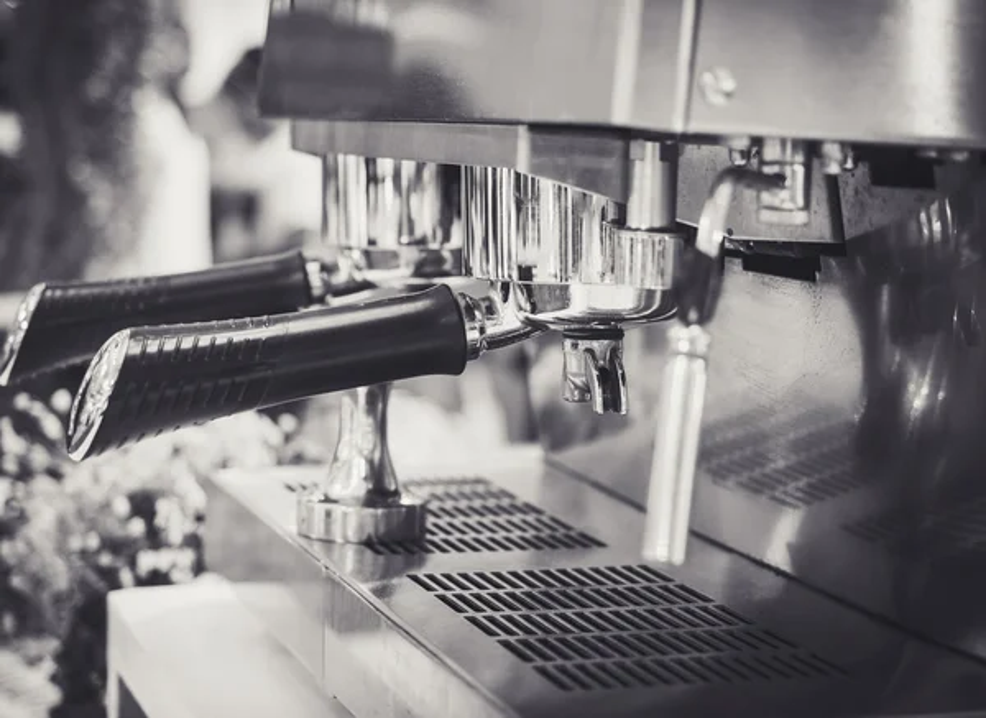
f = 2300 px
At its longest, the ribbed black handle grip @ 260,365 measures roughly 13.3 centimeters.
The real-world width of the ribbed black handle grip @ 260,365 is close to 2.9 centimeters.
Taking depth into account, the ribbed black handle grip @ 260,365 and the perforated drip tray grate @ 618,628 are 16.1 centimeters apart.
